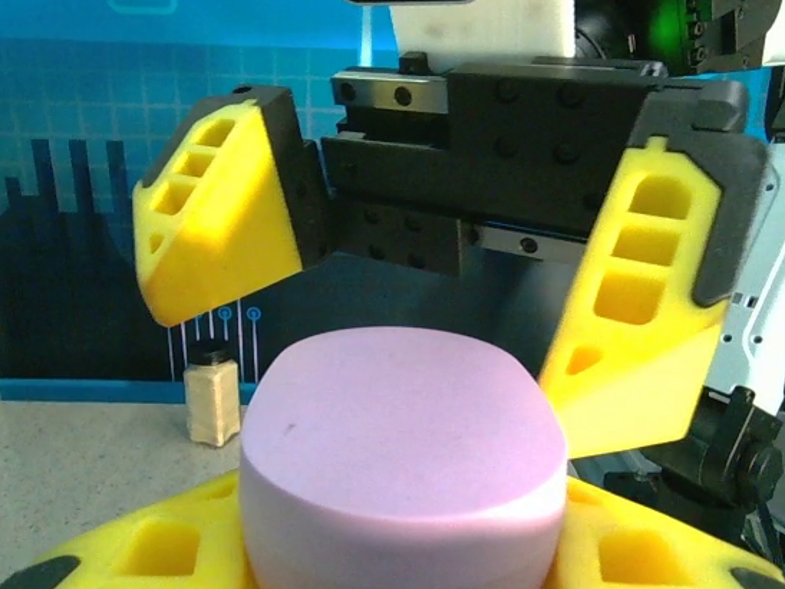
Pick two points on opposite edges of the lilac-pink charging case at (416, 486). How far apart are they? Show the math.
True span: about 3.4 cm
Edge pixels: (240, 486), (564, 486)
Span in the image = 564 - 240 = 324 px
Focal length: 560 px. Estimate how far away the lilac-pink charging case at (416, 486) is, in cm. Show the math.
Depth = focal length * true span / span in the image = 560 * 3.4 / 324 = 5.9 cm
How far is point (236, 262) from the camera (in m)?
0.161
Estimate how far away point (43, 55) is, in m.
0.615
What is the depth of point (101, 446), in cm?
57.2
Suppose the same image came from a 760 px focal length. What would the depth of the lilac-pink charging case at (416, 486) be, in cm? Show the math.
Depth = focal length * true span / span in the image = 760 * 3.4 / 324 = 8.0 cm
